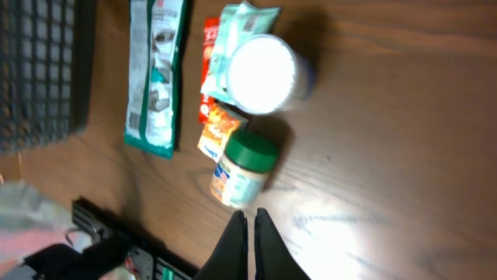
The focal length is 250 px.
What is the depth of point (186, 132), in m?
0.42
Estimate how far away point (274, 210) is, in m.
0.35
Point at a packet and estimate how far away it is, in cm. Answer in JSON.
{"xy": [225, 120], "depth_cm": 34.2}
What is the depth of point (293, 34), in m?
0.31
